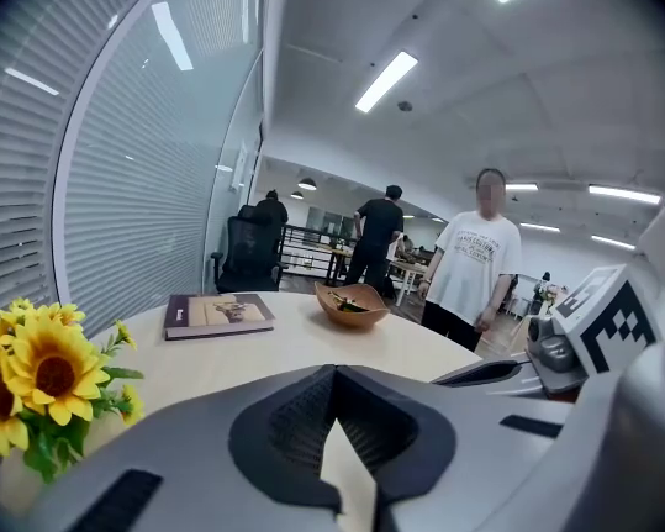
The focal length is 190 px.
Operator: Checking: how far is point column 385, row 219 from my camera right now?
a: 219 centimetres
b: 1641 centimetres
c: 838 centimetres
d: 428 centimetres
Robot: a
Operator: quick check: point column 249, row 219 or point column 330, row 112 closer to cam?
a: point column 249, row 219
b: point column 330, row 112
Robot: a
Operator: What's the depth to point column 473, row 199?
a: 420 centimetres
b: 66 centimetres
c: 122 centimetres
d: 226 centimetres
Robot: a
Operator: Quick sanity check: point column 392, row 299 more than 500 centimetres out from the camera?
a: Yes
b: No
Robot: b
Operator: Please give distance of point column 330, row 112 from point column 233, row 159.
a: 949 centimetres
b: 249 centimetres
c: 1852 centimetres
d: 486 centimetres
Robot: b
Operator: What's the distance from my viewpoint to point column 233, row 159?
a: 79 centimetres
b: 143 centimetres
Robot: b
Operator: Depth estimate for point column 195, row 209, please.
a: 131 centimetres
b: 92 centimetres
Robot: b
